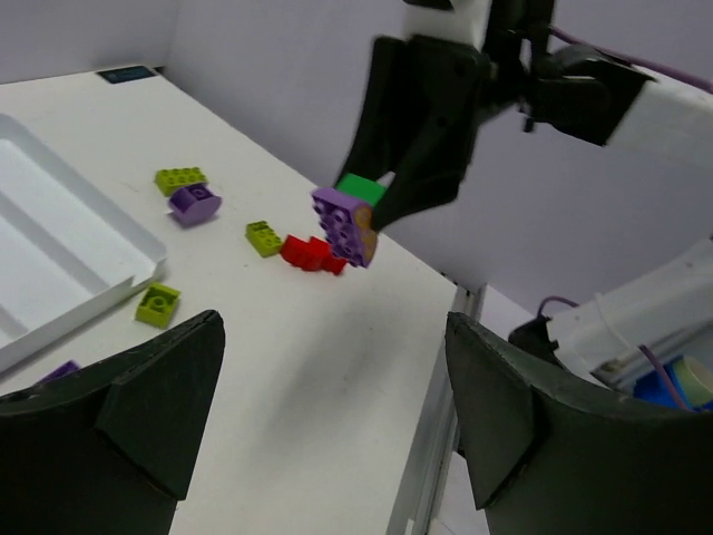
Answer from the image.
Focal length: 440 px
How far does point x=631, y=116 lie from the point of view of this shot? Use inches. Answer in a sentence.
Point x=631, y=116 lies at roughly 13.1 in from the camera.
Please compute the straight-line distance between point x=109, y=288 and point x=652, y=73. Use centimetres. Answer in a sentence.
The straight-line distance between point x=109, y=288 and point x=652, y=73 is 49.6 cm.
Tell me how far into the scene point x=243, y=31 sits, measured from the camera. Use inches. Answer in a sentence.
The depth of point x=243, y=31 is 29.8 in.
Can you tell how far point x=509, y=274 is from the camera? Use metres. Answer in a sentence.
The camera is separated from point x=509, y=274 by 0.815 m.
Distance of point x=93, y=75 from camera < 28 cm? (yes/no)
No
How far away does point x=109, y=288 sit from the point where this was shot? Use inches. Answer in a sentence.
In camera coordinates, point x=109, y=288 has a depth of 16.3 in.
